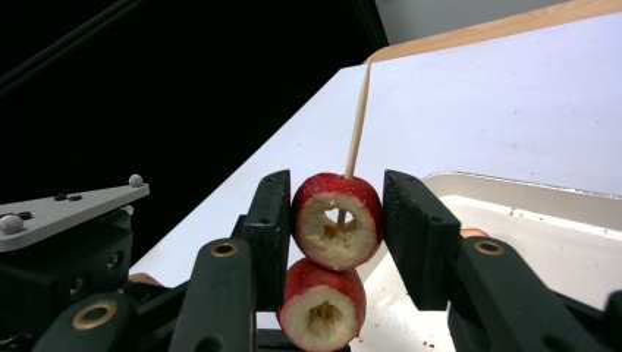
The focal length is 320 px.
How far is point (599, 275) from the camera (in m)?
0.15
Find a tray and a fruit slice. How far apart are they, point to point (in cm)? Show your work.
Tray: at (558, 223), depth ≈ 17.4 cm
Fruit slice: at (339, 248), depth ≈ 8.7 cm
Offset in the image plane ≈ 12.8 cm
Depth offset = 17.4 − 8.7 = 8.7 cm
Straight-line distance = √(offset in the image plane² + depth offset²) = √(12.8² + 8.7²) = 15.5 cm
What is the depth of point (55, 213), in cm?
11.7
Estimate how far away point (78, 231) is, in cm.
13.0
